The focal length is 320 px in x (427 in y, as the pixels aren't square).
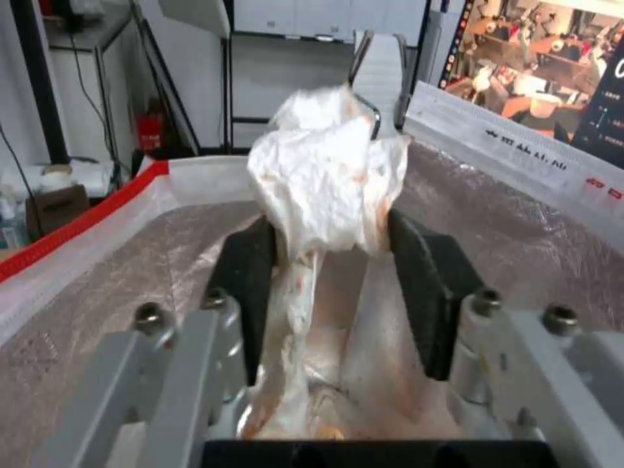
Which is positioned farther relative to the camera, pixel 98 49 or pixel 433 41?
pixel 433 41

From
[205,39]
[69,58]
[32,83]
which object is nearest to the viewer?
[32,83]

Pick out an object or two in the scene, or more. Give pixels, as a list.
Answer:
- crumpled white tissue [324, 175]

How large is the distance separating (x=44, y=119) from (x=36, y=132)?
0.144 ft

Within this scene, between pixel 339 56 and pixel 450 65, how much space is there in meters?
1.884

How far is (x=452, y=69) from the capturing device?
111.8 centimetres

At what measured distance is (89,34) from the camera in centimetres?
148.0

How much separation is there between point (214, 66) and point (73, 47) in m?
1.254

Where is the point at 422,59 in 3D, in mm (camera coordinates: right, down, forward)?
(1040, -1240, 3004)

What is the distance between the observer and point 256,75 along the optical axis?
2682mm

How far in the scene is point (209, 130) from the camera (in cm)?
275.4

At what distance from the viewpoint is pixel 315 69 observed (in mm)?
2817

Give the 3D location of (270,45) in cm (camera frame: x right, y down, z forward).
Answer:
(-34.9, -116.5, 261.1)

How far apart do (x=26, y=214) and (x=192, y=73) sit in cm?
192.3

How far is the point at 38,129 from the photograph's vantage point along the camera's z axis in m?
1.075

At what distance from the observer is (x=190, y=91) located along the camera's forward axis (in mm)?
2574

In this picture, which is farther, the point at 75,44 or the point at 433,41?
the point at 433,41

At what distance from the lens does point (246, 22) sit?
2296mm
